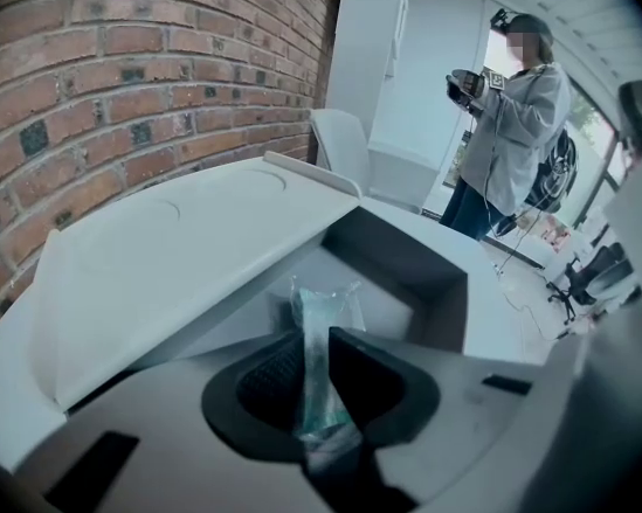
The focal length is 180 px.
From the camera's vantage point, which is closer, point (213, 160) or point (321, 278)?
point (321, 278)

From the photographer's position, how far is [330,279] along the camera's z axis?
166mm

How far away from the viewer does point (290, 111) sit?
0.573m

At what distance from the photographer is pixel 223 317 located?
0.121 metres

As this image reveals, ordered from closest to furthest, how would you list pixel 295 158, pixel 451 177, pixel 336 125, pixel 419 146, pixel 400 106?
pixel 336 125 < pixel 295 158 < pixel 400 106 < pixel 419 146 < pixel 451 177

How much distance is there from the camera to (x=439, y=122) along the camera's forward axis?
1.371 meters

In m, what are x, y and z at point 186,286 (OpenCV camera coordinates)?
(-0.063, 0.015, 0.071)

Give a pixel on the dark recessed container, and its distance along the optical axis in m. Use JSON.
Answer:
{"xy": [404, 267], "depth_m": 0.163}

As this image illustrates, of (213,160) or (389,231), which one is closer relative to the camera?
(389,231)

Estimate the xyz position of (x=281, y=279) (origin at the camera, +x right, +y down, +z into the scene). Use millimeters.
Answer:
(-36, 21, 157)

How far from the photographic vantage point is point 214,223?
0.104 m

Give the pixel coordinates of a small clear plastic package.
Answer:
(325, 303)

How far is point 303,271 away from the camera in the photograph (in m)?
0.167

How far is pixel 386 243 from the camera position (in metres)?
0.163

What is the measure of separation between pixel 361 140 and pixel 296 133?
29.8 centimetres

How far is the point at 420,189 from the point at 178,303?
98.3cm

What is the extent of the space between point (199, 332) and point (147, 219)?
0.091 meters

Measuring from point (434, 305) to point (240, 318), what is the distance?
17.5cm

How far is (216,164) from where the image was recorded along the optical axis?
389 millimetres
